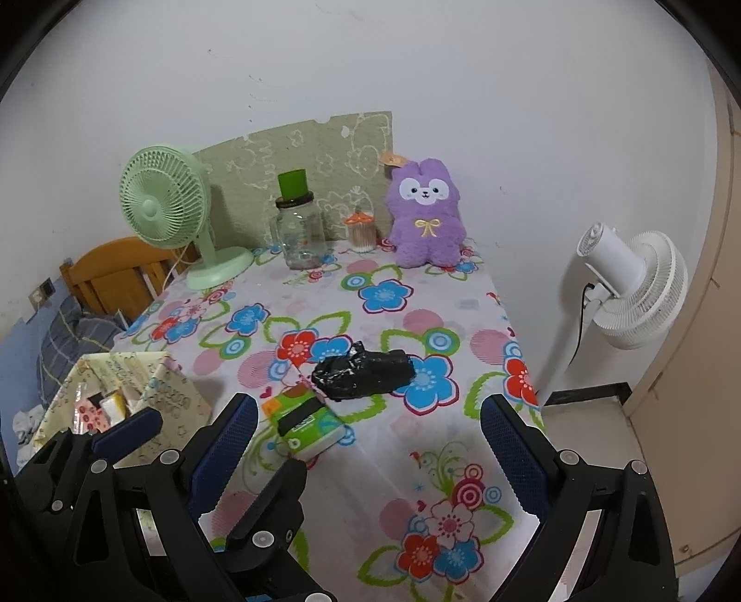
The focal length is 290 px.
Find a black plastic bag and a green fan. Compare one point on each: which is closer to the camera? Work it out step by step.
Black plastic bag: pixel (361, 373), depth: about 28.0 cm
Green fan: pixel (163, 191), depth: about 36.4 cm
Depths: 28.0 < 36.4
Closer: black plastic bag
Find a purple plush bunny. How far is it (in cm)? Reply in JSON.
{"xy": [428, 230], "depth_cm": 46.8}
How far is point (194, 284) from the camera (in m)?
0.542
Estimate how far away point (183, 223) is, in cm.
42.1
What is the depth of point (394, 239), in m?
0.506
